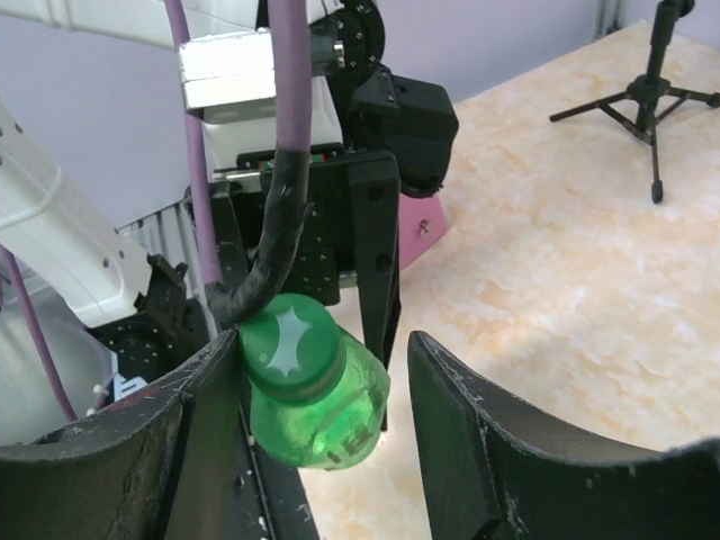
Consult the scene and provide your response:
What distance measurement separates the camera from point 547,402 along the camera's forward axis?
16.44 inches

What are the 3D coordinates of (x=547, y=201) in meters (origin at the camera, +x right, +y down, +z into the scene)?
(0.212, -0.077, 0.562)

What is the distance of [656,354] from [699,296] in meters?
0.076

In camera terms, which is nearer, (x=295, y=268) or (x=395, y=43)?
(x=295, y=268)

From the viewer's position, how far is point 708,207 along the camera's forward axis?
1.665ft

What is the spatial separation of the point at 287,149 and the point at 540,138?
0.609 metres

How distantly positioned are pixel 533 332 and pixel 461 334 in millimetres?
66

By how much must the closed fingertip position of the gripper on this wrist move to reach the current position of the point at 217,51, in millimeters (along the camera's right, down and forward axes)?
(-39, -97, 17)

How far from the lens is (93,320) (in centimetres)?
38.5

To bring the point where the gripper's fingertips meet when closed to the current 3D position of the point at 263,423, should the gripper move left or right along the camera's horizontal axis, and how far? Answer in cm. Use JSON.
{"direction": "left", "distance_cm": 2.5}

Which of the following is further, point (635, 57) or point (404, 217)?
point (635, 57)

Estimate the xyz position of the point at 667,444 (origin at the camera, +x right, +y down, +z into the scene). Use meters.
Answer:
(0.235, 0.134, 0.377)

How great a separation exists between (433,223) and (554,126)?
0.238 metres

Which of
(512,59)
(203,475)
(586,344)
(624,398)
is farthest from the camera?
(512,59)

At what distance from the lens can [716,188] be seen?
1.708ft

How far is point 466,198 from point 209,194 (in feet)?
1.435

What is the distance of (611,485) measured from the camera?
1.81 inches

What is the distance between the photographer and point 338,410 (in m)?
0.180

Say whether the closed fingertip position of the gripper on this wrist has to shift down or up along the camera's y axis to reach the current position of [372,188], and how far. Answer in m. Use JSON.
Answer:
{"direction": "up", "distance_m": 0.057}

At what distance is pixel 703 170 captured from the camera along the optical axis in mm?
540

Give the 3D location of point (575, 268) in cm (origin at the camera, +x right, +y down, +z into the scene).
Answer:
(21.6, -0.2, 49.6)

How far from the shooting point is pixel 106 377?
538mm

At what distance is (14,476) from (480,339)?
0.455 m

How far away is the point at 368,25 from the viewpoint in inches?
9.23

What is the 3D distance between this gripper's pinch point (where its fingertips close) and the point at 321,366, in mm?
16

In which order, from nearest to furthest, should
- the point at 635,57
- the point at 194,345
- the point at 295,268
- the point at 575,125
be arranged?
the point at 295,268 → the point at 194,345 → the point at 575,125 → the point at 635,57

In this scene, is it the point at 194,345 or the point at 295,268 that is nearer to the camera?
the point at 295,268
